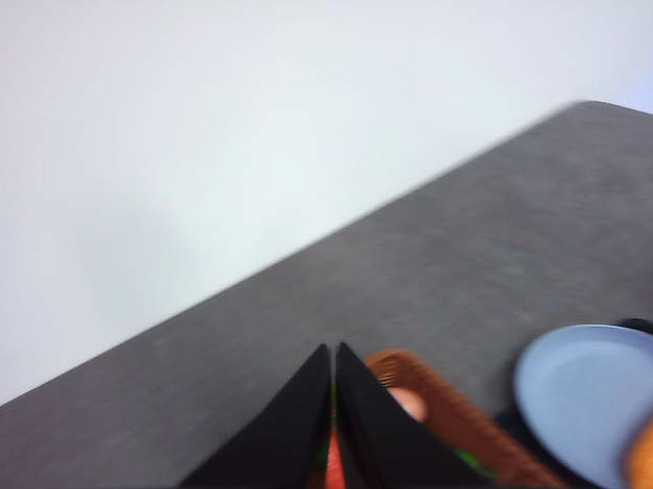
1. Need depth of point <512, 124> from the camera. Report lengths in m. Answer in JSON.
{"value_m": 0.999}
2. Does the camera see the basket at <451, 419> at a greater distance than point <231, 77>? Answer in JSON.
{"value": false}
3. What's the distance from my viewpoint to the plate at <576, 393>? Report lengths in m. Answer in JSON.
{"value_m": 0.526}
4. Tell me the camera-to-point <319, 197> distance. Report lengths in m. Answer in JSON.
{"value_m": 0.811}
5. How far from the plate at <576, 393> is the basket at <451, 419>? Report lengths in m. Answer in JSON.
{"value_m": 0.157}
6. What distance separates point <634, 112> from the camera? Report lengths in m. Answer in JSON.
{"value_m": 1.001}
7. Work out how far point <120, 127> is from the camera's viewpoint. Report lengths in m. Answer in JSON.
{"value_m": 0.595}
